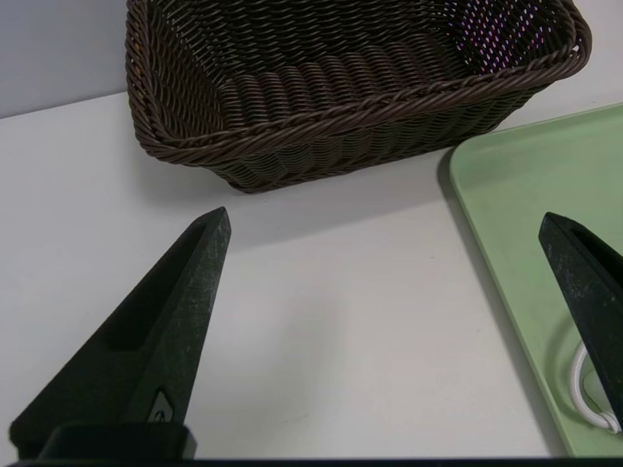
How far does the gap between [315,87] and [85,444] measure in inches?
14.52

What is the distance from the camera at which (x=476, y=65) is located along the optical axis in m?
0.364

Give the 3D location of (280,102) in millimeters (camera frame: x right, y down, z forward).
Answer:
(-27, -118, 382)

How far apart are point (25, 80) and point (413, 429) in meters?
0.455

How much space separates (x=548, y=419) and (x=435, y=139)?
0.691ft

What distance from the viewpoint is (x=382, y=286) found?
0.972ft

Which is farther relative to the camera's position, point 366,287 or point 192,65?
point 192,65

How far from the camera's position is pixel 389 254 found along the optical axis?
308 mm

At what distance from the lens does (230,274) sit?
0.321m

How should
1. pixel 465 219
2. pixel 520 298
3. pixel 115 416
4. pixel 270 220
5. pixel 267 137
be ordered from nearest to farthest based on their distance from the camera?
pixel 115 416 < pixel 267 137 < pixel 520 298 < pixel 465 219 < pixel 270 220

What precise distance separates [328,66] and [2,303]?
33.5 centimetres

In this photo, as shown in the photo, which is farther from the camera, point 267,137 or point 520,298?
point 520,298

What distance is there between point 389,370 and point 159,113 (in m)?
0.224

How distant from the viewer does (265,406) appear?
0.885ft

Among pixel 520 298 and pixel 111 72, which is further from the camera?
pixel 111 72

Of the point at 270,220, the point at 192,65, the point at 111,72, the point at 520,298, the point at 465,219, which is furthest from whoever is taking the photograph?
the point at 111,72

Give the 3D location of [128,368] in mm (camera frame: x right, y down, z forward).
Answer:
(-30, 23, 73)

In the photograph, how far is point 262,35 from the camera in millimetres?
389

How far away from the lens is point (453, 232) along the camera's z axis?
308 mm

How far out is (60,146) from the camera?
1.366 feet

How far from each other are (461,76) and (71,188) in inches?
14.31

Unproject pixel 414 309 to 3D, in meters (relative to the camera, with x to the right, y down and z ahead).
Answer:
(0.072, 0.053, 0.284)

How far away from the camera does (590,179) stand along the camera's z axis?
12.13 inches
